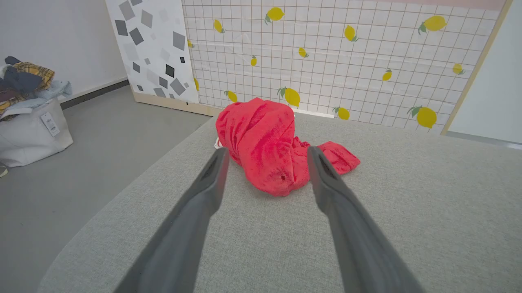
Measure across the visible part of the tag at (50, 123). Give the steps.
True span ~ 10.7 cm
Endpoints: (43, 114), (57, 133)
Span in pixels = sqrt((57 - 43)**2 + (133 - 114)**2) = 24 px
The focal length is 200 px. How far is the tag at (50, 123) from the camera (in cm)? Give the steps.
Depth = focal length * true span / span in pixels = 200 * 10.7 / 24 = 89.2 cm
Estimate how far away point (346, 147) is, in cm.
35.6
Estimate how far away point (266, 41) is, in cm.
90.1
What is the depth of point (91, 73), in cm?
147.4
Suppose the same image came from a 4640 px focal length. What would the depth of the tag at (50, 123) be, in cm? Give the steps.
Depth = focal length * true span / span in pixels = 4640 * 10.7 / 24 = 2068.7 cm
